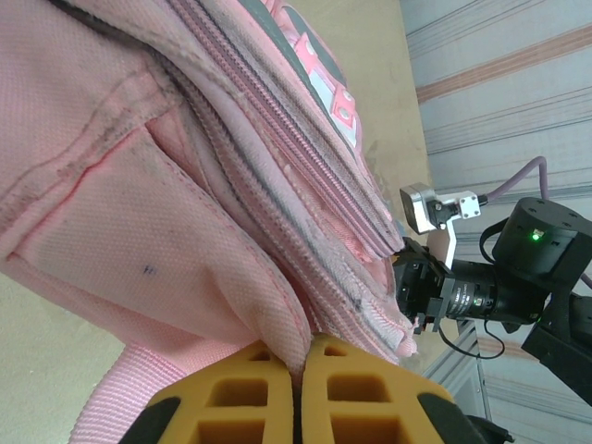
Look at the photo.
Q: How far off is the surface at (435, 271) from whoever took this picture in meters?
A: 0.329
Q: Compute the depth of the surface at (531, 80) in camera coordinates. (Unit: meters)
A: 0.575
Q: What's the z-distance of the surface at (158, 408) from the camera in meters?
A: 0.061
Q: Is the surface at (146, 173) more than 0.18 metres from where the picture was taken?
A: No
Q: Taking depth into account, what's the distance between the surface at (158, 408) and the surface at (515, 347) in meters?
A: 0.809
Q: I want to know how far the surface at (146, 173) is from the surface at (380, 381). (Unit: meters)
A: 0.062
